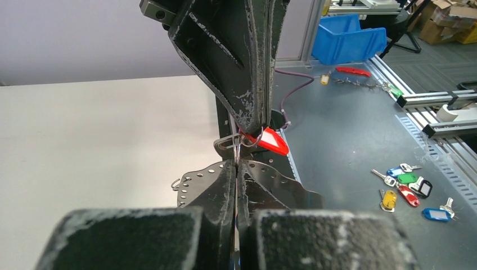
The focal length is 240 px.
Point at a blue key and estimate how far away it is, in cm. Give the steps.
Position in the image: (437, 215)
Endpoints: (422, 212), (450, 216)
Size in the image = √((450 − 422)² + (216 − 212)²) = 28 px
Actual size ≈ 5.3 cm
Depth = focal length × actual size ÷ size in the image = 240 × 5.3 ÷ 28 = 45.4 cm
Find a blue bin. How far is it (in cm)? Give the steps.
Position in the image: (345, 44)
Endpoints: (314, 42), (385, 34)
Size in the image = √((385 − 314)² + (42 − 34)²) = 71 px
Actual size ≈ 24.3 cm
Depth = focal length × actual size ÷ size in the image = 240 × 24.3 ÷ 71 = 82.1 cm
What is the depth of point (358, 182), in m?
0.53
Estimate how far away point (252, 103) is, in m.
0.13
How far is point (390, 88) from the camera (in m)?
0.77
